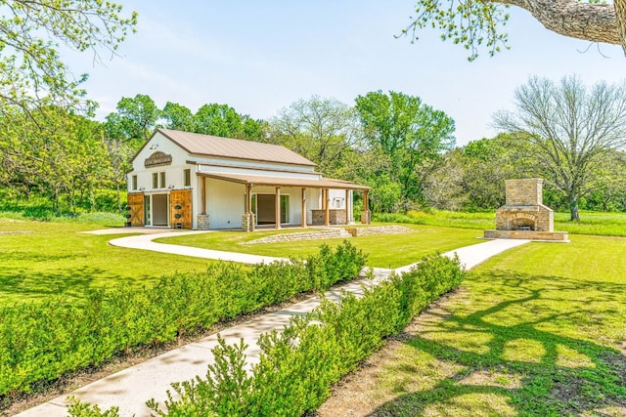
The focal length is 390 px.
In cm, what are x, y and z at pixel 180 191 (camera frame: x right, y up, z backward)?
(-741, 93, -2178)

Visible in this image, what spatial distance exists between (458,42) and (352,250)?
4.93 m

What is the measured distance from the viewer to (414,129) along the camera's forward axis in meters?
45.3

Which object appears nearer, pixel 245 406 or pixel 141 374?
pixel 245 406

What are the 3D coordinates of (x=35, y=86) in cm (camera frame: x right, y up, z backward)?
(-568, 250, -798)

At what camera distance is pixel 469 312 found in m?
6.27

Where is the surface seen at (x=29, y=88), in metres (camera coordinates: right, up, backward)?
(-5.89, 2.50, -8.11)

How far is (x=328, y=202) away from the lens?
83.0 feet

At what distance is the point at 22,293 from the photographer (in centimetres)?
664

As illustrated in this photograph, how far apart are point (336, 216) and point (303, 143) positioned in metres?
13.7

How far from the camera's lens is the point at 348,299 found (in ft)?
15.1

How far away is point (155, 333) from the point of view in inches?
172

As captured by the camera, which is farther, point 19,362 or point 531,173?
point 531,173

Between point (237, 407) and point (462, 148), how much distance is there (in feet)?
188

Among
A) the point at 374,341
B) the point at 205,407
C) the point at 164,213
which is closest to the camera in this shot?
the point at 205,407

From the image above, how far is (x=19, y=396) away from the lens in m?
3.28

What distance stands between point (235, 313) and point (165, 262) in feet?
18.2

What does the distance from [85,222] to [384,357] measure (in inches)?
1072

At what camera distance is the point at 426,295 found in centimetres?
630

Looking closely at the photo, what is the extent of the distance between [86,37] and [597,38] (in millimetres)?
8920

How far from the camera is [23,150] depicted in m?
8.72

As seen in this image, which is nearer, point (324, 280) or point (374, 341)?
point (374, 341)

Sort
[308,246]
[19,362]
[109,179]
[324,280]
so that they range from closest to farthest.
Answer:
[19,362]
[324,280]
[109,179]
[308,246]
